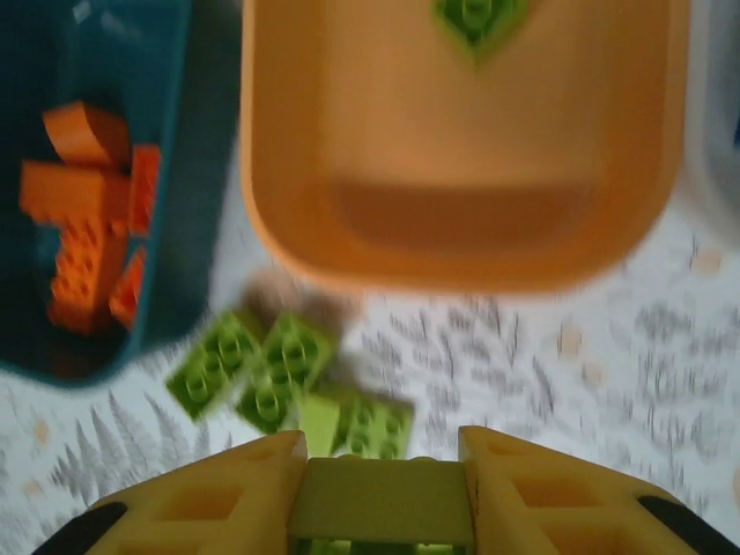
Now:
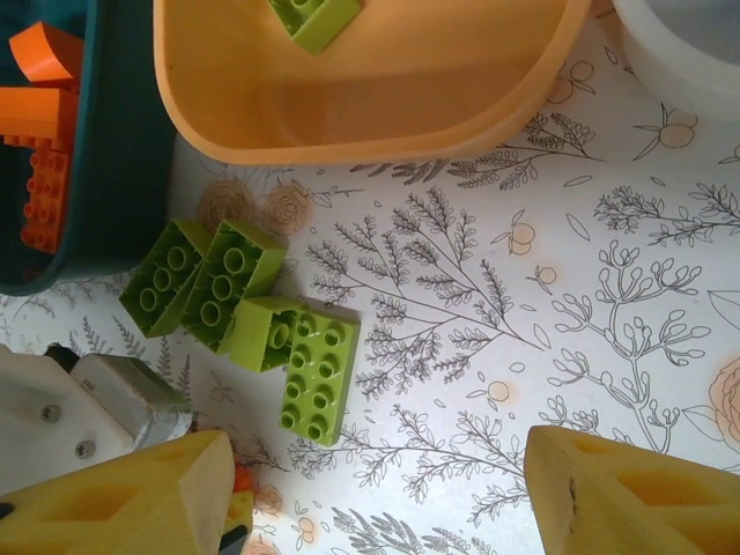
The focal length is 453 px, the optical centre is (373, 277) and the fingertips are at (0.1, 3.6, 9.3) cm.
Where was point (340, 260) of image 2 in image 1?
[394, 351]
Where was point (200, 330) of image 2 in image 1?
[255, 418]
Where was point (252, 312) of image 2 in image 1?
[319, 411]
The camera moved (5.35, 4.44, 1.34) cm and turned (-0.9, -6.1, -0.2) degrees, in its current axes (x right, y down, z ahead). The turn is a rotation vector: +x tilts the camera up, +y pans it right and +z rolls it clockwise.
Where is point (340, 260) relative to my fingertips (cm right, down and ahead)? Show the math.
Match in image 1: (394, 351)
Lens distortion: small
With the camera's turn undone = (394, 351) rotated by (0.9, 6.1, 0.2) degrees = (442, 345)
Disparity in x = 442 − 340 = 102 px
Pixels from centre = 442 − 373 = 69 px
Depth = (focal length × move right − pixels from centre × move ahead) / disparity = (453 × 5.35 − 69 × 1.34) / 102 = (2423.55 − 92.46) / 102 = 2331.09 / 102 = 22.9 cm
Right of the camera = (x − centre x) × depth / focal length = (340 − 373) × 22.9 / 453 = -1.7 cm
Down from the camera = (y − centre y) × depth / focal length = (260 − 277) × 22.9 / 453 = -0.9 cm
From the fingertips = (right, down, depth) − fingertips = (-1.7, -0.9, 22.9) − (0.1, 3.6, 9.3) = (-1.8, -4.5, 13.6) cm
Between the fingers? no
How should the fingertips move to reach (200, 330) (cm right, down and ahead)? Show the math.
Match in image 1: (255, 418)
Lens distortion: small
With the camera's turn undone = (255, 418) rotated by (0.9, 6.1, 0.2) degrees = (305, 407)
Disparity in x = 305 − 200 = 105 px
Pixels from centre = 305 − 373 = -68 px
Depth = (focal length × move right − pixels from centre × move ahead) / disparity = (453 × 5.35 − (-68) × 1.34) / 105 = (2423.55 − (-91.12)) / 105 = 2514.67 / 105 = 23.9 cm
Right of the camera = (x − centre x) × depth / focal length = (200 − 373) × 23.9 / 453 = -9.1 cm
Down from the camera = (y − centre y) × depth / focal length = (330 − 277) × 23.9 / 453 = 2.8 cm
From the fingertips = (right, down, depth) − fingertips = (-9.1, 2.8, 23.9) − (0.1, 3.6, 9.3) = (-9.2, -0.8, 14.6) cm
Between the fingers? no
